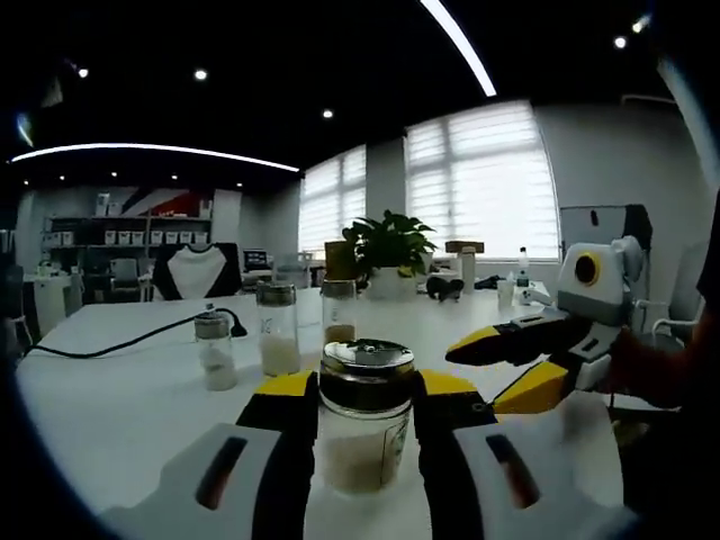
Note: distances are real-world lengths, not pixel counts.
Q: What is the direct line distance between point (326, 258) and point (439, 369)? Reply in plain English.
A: Roughly 3.1 feet.
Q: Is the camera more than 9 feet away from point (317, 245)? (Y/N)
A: Y
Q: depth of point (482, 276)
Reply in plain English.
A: 7.0 feet, roughly.
